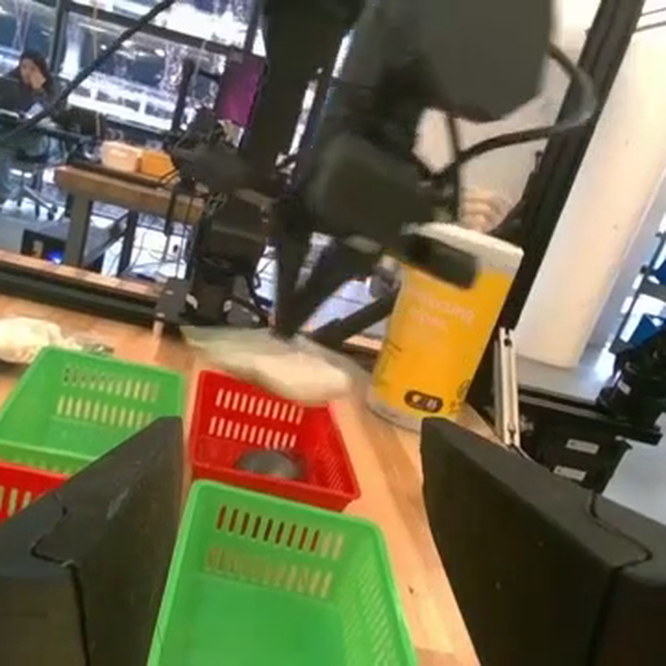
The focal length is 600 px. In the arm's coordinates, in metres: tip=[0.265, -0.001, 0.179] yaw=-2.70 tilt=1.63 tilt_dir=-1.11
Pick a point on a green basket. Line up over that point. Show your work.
Green basket: at (280, 598)
Where the gripper would land: below the image
Error right in the image: about 0.050 m
Error up in the image: about 0.197 m
Image right, in the arm's axes = (cos(yaw), sin(yaw)) = (cos(-2.70), sin(-2.70)) = (-0.904, -0.427)
Image up, in the arm's axes = (-sin(yaw), cos(yaw)) = (0.427, -0.904)
Move = error right * image right + error up * image up = 0.050 * (-0.904, -0.427) + 0.197 * (0.427, -0.904) = (0.039, -0.199) m
Goal = tip + move = (0.265, -0.001) + (0.039, -0.199) = (0.304, -0.200) m
Length of the move = sqrt(0.039^2 + (-0.199)^2) = 0.203 m
Already lined up (within 0.02 m)? 0.203 >= 0.02, so no
